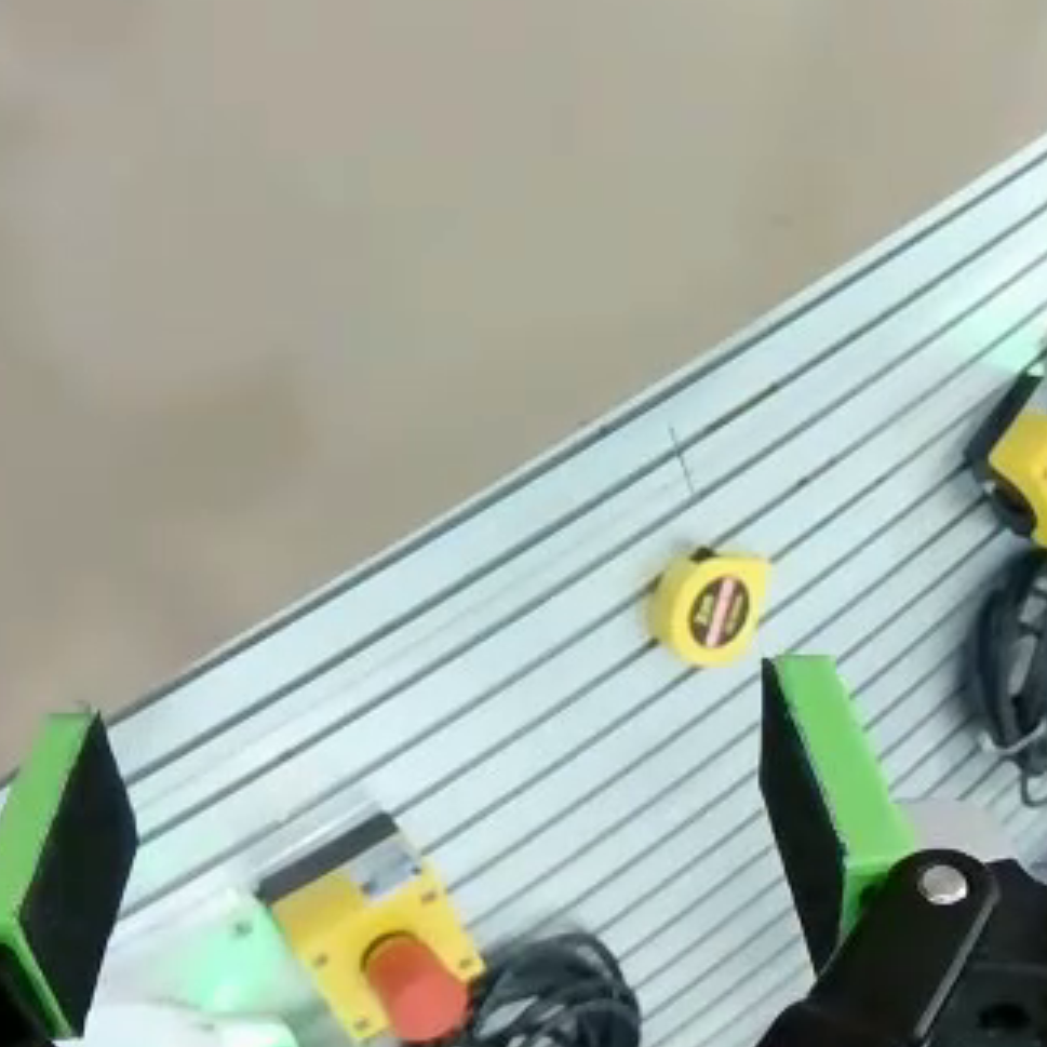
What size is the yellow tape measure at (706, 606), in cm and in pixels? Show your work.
Actual size ~ 5.6 cm
Edges: (697, 662), (716, 557)
Size in the image = sqrt((716 - 697)**2 + (662 - 557)**2) = 107 px
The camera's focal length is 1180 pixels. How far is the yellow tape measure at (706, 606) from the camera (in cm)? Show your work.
Depth = focal length * actual size / size in the image = 1180 * 5.6 / 107 = 61.8 cm
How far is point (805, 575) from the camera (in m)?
0.639
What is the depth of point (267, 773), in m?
0.523
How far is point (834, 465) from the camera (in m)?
0.634
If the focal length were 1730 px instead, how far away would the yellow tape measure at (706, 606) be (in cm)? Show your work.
Depth = focal length * actual size / size in the image = 1730 * 5.6 / 107 = 90.5 cm
